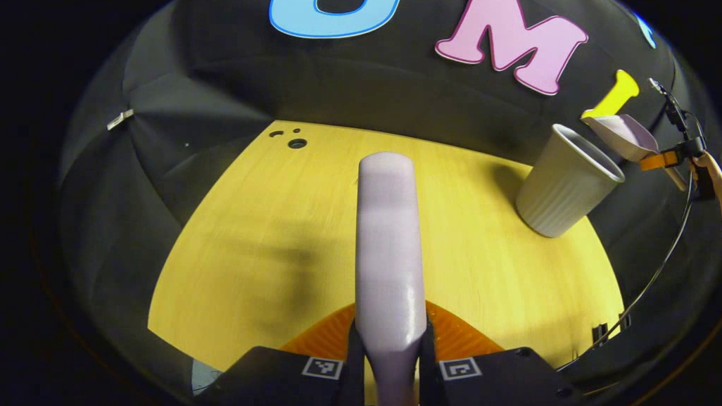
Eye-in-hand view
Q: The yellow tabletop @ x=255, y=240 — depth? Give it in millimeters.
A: 370
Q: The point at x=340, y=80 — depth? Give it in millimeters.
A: 509
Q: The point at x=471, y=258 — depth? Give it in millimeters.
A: 371
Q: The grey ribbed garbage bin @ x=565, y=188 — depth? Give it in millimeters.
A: 314
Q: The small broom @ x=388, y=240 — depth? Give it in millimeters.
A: 113
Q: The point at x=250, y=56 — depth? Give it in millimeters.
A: 436
